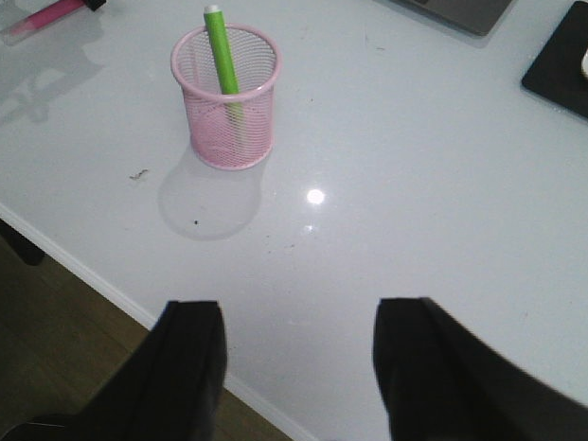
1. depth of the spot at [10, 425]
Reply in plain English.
It's about 106.0 cm away.
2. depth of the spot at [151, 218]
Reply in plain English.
It's about 41.5 cm away.
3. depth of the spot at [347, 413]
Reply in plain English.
It's about 34.9 cm away.
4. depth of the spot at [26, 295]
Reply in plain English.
It's about 120.2 cm away.
